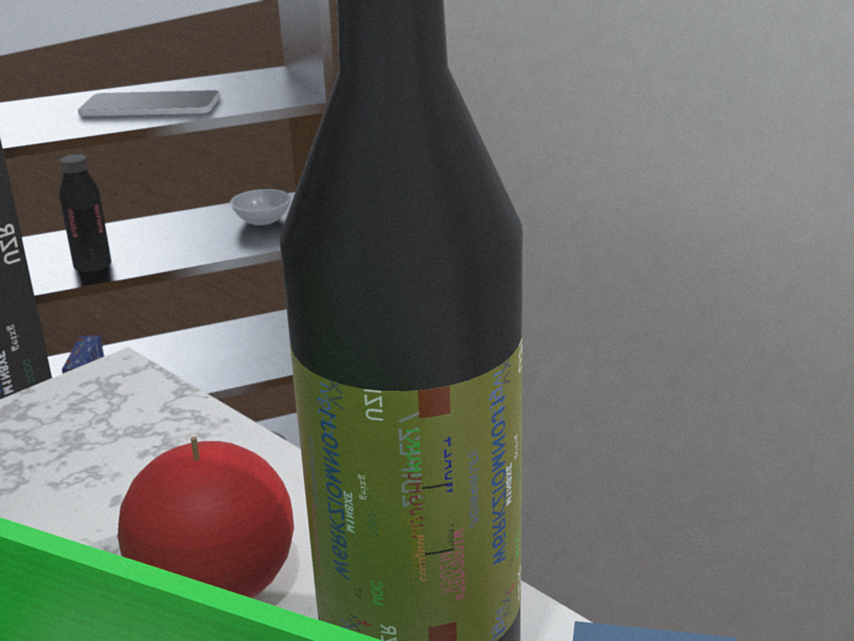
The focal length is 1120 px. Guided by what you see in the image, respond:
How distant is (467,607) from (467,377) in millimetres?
89

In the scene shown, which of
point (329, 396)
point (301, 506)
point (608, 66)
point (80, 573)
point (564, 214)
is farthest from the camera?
point (564, 214)

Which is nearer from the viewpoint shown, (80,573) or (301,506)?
(80,573)

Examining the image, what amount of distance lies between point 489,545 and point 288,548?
0.403 ft

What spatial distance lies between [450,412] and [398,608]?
7.7 centimetres

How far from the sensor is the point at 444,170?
0.319 meters

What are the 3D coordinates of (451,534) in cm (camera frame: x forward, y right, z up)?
(36.1, 0.8, -6.9)

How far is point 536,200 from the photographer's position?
2.368 ft

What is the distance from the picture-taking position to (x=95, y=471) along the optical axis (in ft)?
1.860

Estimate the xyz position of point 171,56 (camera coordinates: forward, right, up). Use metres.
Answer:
(4.672, -1.064, 1.099)

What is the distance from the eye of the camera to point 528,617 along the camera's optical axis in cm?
46.2

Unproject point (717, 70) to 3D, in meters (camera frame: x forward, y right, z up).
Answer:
(0.595, 0.154, 0.133)

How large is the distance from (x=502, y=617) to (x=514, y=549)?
25mm

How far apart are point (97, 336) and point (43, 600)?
3.914 ft

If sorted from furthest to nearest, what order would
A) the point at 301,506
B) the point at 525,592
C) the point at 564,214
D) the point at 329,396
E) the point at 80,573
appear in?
1. the point at 564,214
2. the point at 301,506
3. the point at 525,592
4. the point at 329,396
5. the point at 80,573

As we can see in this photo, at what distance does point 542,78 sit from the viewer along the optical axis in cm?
68.3

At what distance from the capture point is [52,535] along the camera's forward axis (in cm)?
32.3

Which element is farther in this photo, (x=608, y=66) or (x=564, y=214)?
(x=564, y=214)

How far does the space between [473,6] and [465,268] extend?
0.423m

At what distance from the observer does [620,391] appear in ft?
2.386

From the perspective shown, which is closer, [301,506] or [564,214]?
[301,506]

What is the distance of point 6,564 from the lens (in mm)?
328

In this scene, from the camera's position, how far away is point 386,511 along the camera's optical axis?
0.355 meters
